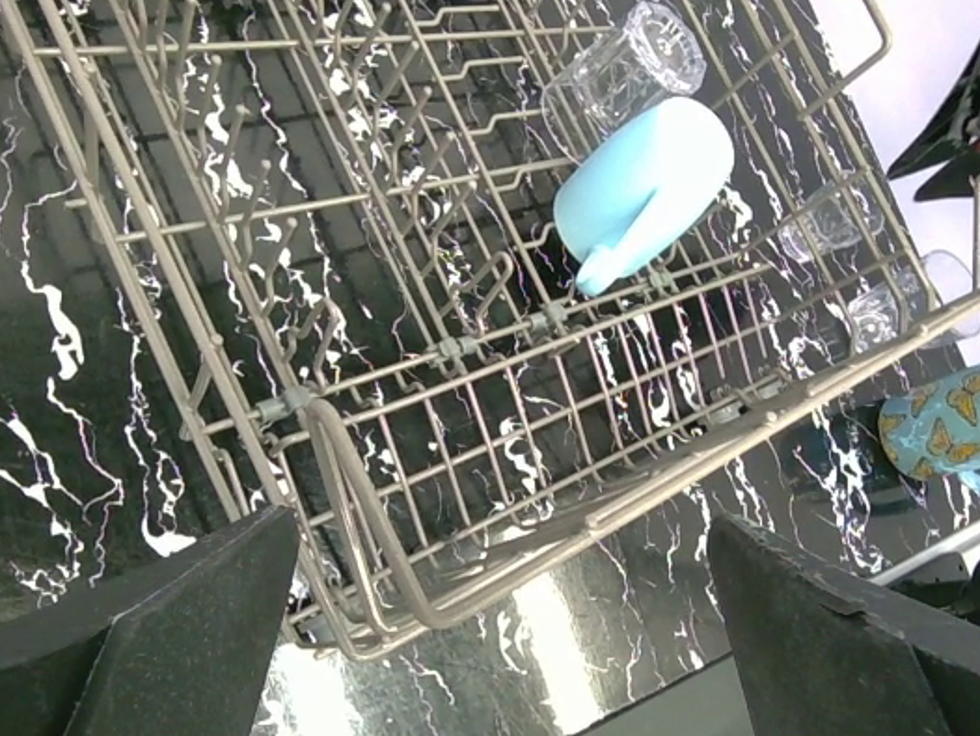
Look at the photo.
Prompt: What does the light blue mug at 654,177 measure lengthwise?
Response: 12.3 centimetres

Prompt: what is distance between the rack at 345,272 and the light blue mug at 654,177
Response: 20.1 centimetres

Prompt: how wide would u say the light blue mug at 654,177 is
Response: 7.6 centimetres

